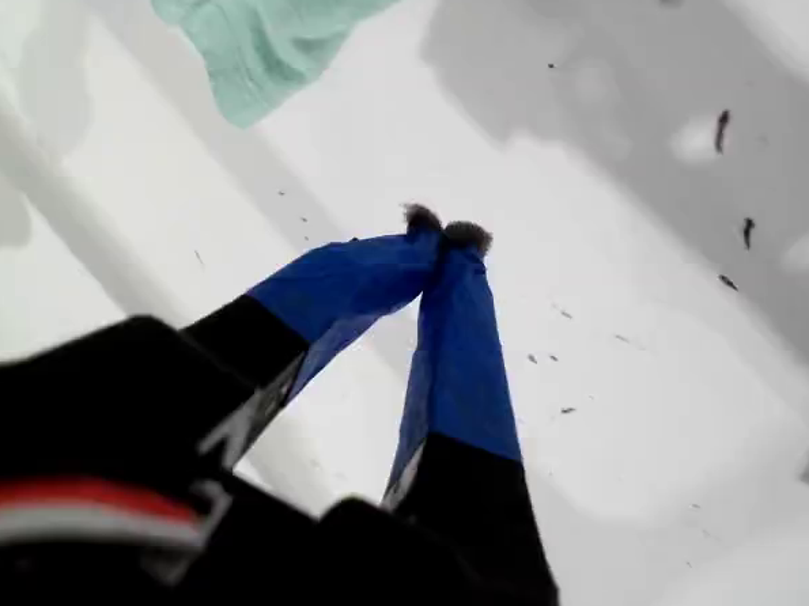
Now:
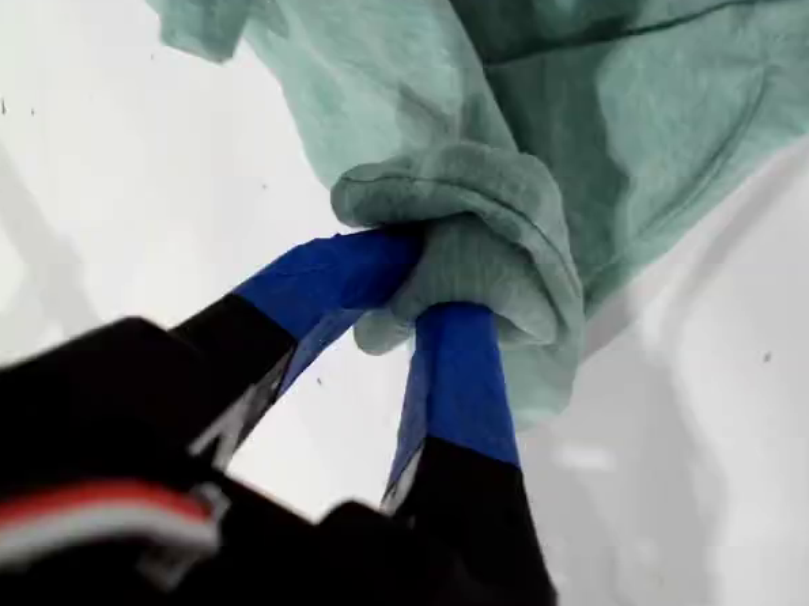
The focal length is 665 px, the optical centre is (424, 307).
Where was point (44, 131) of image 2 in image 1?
out of view
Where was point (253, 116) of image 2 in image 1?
out of view
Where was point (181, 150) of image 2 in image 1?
out of view
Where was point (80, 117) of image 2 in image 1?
out of view
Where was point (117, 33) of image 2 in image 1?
out of view
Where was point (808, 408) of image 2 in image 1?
out of view
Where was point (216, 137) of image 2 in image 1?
out of view
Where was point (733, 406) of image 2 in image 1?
out of view
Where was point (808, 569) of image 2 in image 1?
out of view
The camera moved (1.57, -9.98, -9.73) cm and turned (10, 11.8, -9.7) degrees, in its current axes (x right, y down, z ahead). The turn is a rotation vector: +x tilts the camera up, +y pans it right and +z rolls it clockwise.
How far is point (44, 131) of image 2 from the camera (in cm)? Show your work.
Same point in image 1: out of view, so can't triangulate
Estimated depth ~ 35.7 cm
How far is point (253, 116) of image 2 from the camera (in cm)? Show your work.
Same point in image 1: out of view, so can't triangulate
Estimated depth ~ 29.7 cm
